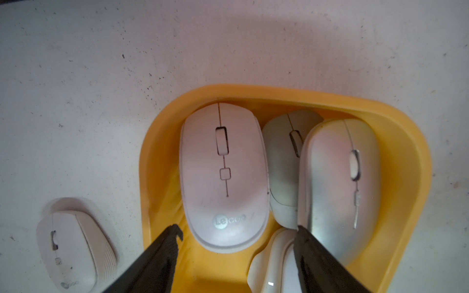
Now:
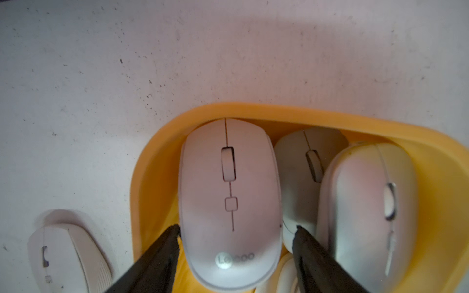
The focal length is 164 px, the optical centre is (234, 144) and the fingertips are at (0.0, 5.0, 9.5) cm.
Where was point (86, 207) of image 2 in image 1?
[91, 194]
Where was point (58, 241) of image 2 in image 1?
[66, 225]
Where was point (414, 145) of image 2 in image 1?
[373, 118]
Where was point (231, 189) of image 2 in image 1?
[225, 161]
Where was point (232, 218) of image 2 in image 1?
[226, 186]
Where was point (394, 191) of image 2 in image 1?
[358, 157]
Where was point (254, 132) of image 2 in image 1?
[243, 114]
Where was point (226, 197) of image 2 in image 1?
[220, 168]
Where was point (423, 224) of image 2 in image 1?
[384, 185]
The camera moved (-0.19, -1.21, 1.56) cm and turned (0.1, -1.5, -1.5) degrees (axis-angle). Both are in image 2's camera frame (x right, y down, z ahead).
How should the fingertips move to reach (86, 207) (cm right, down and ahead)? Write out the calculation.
In image 1: (91, 194)
Lens distortion: small
Without the rotation = (91, 194) rotated by (-0.1, 1.5, 1.5) degrees = (97, 190)
Shift in y = 190 - 207 = -17 px
Pixels from centre = 190 - 144 = 46 px
Depth = (focal length * move down - pixels from centre * move ahead) / shift = (164 * (-1.21) - 46 * 1.56) / (-17) = (-198.44 - 71.76) / (-17) = -270.2 / (-17) = 15.9 cm
Right of the camera: about -14.5 cm
Down from the camera: about 5.8 cm
From the fingertips = (right, down, depth) - fingertips = (-14.5, 5.8, 15.9) - (0.0, 5.0, 9.5) = (-14.5, 0.8, 6.4) cm
Between the fingers? no
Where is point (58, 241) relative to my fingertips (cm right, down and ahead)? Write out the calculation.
In image 1: (66, 225)
Lens distortion: small
Without the rotation = (66, 225) rotated by (-0.1, 1.5, 1.5) degrees = (72, 219)
Shift in y = 219 - 241 = -22 px
Pixels from centre = 219 - 144 = 75 px
Depth = (focal length * move down - pixels from centre * move ahead) / shift = (164 * (-1.21) - 75 * 1.56) / (-22) = (-198.44 - 117) / (-22) = -315.44 / (-22) = 14.3 cm
Right of the camera: about -15.5 cm
Down from the camera: about 8.0 cm
From the fingertips = (right, down, depth) - fingertips = (-15.5, 8.0, 14.3) - (0.0, 5.0, 9.5) = (-15.5, 3.0, 4.8) cm
Between the fingers? no
